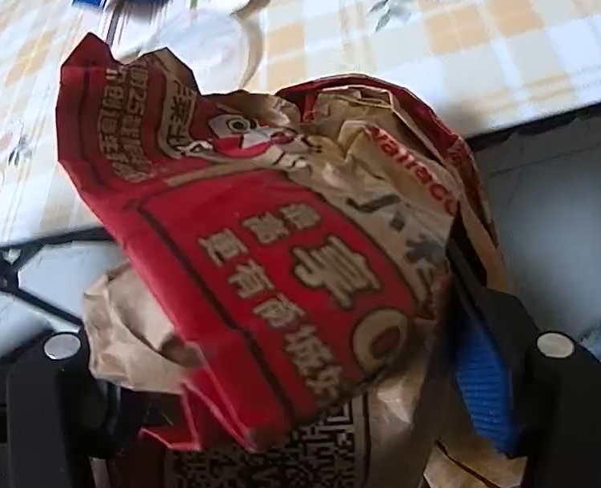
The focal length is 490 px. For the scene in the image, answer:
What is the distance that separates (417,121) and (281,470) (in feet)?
0.287

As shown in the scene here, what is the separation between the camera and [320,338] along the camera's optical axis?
0.240 ft

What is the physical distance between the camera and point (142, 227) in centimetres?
7.6

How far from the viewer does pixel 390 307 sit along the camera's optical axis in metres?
0.079

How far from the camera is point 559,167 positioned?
0.631 m

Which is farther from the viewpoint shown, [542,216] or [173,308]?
[542,216]

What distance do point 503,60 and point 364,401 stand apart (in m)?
0.148

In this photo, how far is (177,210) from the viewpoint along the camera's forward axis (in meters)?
0.079

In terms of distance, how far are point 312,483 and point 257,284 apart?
0.038m

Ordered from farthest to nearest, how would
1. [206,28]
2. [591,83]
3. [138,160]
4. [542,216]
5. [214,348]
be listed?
[542,216]
[206,28]
[591,83]
[138,160]
[214,348]

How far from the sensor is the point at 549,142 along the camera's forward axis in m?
0.650

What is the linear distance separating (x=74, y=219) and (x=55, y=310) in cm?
47.0

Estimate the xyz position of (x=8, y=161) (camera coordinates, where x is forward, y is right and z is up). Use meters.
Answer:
(0.279, -0.191, 0.044)

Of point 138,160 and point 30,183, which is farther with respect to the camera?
point 30,183

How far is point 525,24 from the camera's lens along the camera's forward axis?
0.171m

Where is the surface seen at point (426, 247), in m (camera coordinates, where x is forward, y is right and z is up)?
(0.088, 0.023, -0.001)

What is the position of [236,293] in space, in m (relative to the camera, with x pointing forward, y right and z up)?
(0.072, -0.009, -0.007)

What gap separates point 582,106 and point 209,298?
0.489 ft

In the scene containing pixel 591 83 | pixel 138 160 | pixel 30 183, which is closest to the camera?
pixel 138 160

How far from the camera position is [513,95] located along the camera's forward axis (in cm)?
16.3

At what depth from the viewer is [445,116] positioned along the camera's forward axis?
0.562 feet

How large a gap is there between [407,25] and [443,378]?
0.160 metres
